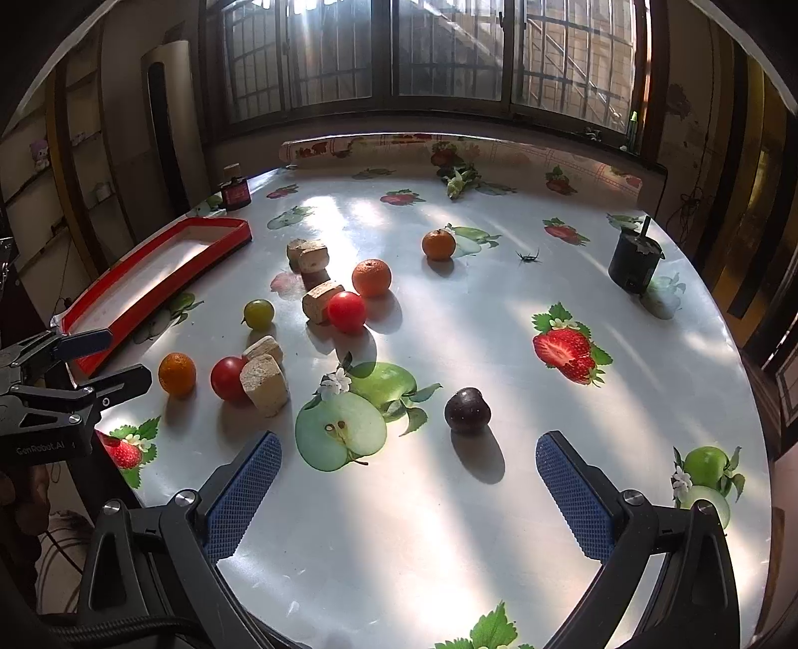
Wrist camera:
Operator: With the camera held level facing north, which way from centre lies the red tray at x=150, y=294, west or east?
1. east
2. west
Robot: 2
Operator: A person faces the camera. To push the small dark bottle at x=236, y=190 toward the plum, which way should they slide it, their left or right?
1. left
2. right
Robot: 1
Operator: Which side of the photo, top or bottom, should a crop start from so that the small dark bottle at x=236, y=190 disappears before the plum?
1. bottom
2. top
Robot: 2
Operator: Would the small dark bottle at x=236, y=190 need a longer hook than the plum to pull it in to the camera?
1. no
2. yes
Robot: 2
Operator: Ranking the objects by how close they appear to the image's bottom edge, closest first, does the small dark bottle at x=236, y=190 rank above the plum?
1. yes
2. no
Robot: 2
Operator: With equal real widths, which would appear narrower in the image: the plum or the small dark bottle at x=236, y=190?
1. the small dark bottle
2. the plum
Robot: 1
